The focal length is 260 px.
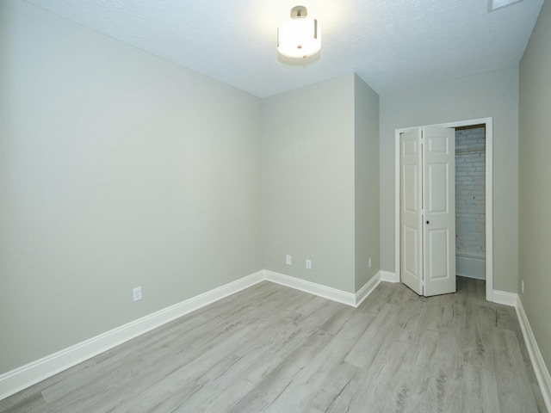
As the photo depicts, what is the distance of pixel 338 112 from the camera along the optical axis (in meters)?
3.08

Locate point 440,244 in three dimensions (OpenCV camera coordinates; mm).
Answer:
(2074, 482, 3326)

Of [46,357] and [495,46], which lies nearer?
[46,357]

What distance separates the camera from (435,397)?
1684 mm

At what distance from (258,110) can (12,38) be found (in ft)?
8.32

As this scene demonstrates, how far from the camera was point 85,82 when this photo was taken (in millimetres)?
2115

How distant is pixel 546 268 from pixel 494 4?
6.21 feet

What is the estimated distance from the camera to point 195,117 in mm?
2941

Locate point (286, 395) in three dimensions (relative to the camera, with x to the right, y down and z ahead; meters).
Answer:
(0.07, 1.24, 1.73)

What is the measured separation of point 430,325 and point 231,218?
2.46 m

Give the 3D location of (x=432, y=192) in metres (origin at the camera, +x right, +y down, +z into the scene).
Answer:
(1.94, -0.18, 3.26)

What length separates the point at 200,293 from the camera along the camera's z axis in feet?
9.91

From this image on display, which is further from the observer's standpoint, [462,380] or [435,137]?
[435,137]

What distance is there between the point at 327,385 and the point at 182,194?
2.17m

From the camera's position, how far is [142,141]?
8.15 ft

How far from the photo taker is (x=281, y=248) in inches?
147

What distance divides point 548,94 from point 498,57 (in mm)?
1183

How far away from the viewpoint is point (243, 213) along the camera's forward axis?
3584 millimetres

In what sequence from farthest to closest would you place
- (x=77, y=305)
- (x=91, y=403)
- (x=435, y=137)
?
(x=435, y=137) → (x=77, y=305) → (x=91, y=403)

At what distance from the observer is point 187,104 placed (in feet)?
9.40

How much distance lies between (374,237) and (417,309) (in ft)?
3.34

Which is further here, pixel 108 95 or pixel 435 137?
pixel 435 137

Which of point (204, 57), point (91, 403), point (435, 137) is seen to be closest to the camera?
point (91, 403)
